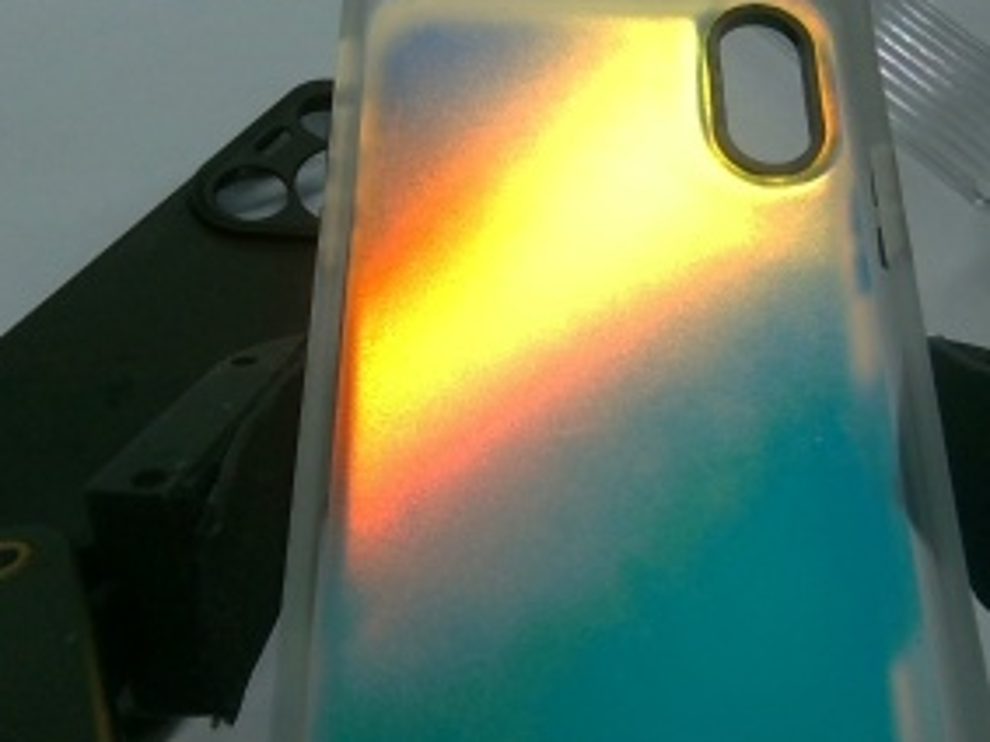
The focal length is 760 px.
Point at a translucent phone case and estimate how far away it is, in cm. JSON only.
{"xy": [631, 589], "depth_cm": 7.4}
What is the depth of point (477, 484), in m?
0.076
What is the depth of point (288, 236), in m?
0.183
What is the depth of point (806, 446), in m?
0.078
